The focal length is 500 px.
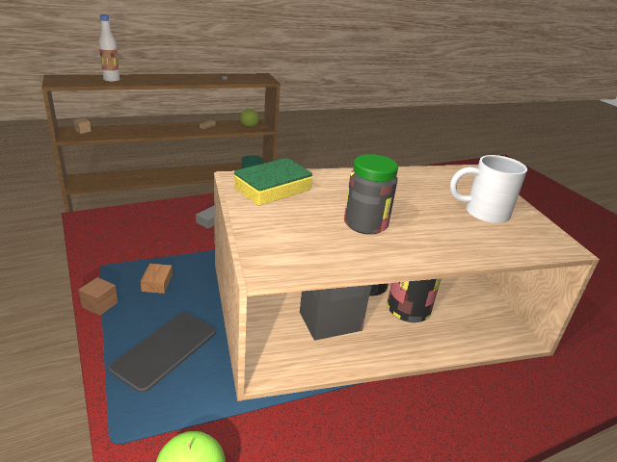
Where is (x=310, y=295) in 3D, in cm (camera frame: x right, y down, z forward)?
(0.4, 9.6, 74.6)

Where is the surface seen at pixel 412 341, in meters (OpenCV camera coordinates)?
(0.161, 0.171, 0.775)

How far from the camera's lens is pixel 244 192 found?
74.9 cm

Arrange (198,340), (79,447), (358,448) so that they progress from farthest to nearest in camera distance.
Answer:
(79,447) → (198,340) → (358,448)

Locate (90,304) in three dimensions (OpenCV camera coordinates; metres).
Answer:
(-0.337, 0.114, 0.770)

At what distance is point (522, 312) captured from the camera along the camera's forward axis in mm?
841

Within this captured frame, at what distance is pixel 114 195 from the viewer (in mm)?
2466

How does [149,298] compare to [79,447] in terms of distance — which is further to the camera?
[79,447]

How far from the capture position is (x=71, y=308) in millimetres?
1764

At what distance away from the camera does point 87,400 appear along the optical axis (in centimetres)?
64.2

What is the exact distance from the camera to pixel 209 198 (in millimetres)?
1122

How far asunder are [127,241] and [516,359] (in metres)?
0.713

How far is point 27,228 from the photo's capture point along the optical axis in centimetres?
215.9

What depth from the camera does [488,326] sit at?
820 mm

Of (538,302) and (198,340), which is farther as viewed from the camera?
(538,302)

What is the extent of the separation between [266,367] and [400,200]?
326 millimetres

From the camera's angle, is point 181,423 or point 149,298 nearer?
point 181,423

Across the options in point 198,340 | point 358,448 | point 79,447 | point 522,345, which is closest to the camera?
point 358,448

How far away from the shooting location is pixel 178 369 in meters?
0.698

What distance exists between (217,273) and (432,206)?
0.380m

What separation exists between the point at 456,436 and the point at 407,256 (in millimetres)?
241

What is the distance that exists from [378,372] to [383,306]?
150 millimetres

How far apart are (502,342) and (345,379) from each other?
27.5cm
